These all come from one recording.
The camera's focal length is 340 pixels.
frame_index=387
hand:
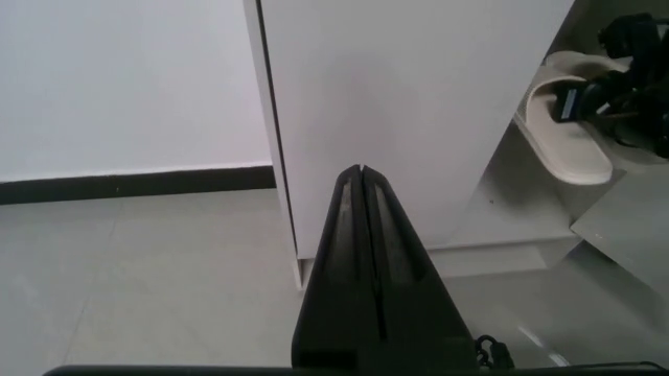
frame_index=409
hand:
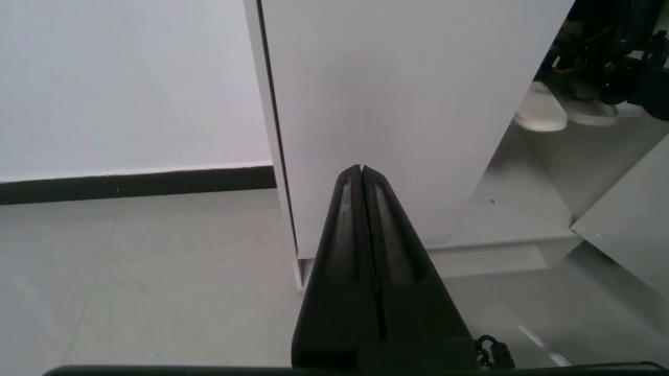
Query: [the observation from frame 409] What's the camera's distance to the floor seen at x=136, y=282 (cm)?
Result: 68.3 cm
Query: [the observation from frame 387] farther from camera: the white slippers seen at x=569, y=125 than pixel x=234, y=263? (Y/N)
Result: N
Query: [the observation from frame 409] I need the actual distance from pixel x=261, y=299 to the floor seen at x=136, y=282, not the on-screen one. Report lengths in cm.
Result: 25.9 cm
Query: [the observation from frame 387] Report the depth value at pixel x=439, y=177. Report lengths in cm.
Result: 42.5 cm
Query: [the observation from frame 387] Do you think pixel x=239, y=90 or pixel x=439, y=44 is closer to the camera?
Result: Pixel x=439, y=44
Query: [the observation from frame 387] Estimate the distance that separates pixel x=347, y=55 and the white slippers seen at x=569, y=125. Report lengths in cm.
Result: 32.0 cm
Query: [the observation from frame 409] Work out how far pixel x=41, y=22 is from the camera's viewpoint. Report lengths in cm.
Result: 51.6 cm
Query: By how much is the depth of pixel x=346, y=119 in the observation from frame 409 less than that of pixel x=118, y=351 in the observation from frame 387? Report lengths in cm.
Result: 27.3 cm
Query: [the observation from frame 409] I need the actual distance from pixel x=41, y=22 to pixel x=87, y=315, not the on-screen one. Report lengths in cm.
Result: 51.6 cm
